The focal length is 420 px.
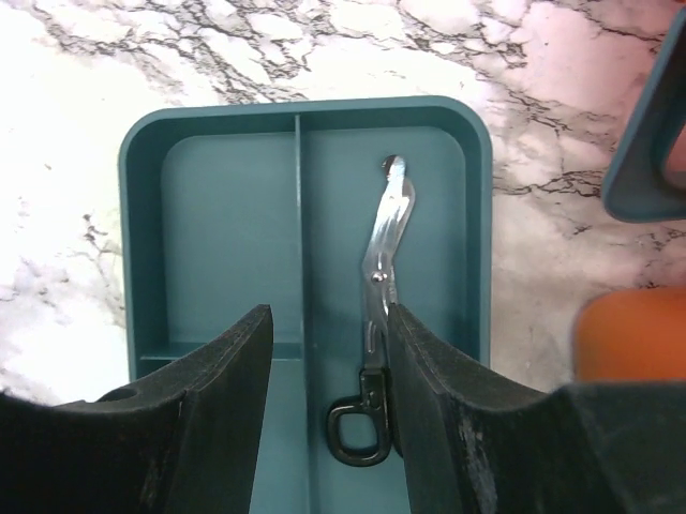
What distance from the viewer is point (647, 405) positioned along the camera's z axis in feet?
0.11

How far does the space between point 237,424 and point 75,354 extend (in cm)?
16.5

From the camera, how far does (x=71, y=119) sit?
209mm

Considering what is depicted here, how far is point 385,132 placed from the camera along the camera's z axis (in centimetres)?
19.6

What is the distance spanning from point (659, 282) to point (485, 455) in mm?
188

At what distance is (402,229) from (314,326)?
63mm

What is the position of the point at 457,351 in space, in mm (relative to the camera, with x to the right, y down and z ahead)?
(26, 22, 98)

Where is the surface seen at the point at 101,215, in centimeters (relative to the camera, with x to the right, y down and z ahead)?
(-12.3, -2.2, 21.1)

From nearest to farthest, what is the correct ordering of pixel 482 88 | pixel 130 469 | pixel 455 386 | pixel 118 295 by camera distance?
1. pixel 130 469
2. pixel 455 386
3. pixel 482 88
4. pixel 118 295

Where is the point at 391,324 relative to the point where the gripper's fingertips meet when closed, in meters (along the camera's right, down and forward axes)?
(0.021, 0.001, -0.015)

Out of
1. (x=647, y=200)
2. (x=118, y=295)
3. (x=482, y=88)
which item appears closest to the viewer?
(x=647, y=200)

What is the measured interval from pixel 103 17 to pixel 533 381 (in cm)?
27.3

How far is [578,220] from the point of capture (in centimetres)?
19.2

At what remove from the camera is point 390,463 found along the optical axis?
20.6 cm

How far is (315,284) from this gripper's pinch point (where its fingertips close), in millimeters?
56

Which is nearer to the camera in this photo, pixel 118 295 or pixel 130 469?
pixel 130 469

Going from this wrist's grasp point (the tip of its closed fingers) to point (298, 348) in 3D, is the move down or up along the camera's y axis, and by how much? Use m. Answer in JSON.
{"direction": "down", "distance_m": 0.024}

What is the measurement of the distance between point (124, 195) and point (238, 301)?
0.07 meters

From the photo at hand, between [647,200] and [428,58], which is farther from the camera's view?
[428,58]

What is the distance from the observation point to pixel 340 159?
199mm

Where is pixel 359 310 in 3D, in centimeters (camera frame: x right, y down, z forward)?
(0.7, 2.4, 20.3)

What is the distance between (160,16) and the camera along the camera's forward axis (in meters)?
0.20

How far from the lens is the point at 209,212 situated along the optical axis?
205mm

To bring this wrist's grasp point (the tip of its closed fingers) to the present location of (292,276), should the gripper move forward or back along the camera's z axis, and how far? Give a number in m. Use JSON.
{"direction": "forward", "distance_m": 0.055}

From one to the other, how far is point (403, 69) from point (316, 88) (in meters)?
0.04

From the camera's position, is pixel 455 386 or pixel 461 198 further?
pixel 461 198

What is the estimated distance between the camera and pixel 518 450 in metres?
0.05
